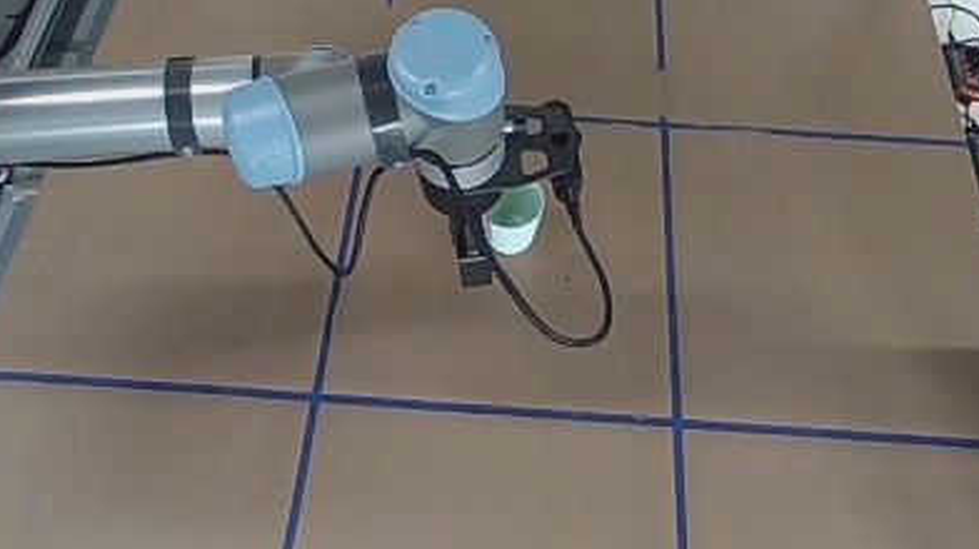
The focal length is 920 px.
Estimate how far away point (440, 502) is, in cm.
95.9
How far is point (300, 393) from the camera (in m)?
1.027
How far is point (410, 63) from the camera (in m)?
0.607
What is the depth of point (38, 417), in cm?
101.0
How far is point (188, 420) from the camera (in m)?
1.008
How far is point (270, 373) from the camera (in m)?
1.038
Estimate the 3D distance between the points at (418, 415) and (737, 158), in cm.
53.0
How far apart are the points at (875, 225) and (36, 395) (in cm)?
100.9
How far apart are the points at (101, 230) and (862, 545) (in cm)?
93.6
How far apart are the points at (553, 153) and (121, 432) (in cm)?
60.2
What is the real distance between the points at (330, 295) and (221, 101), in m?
0.422
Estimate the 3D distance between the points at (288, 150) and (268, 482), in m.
0.511
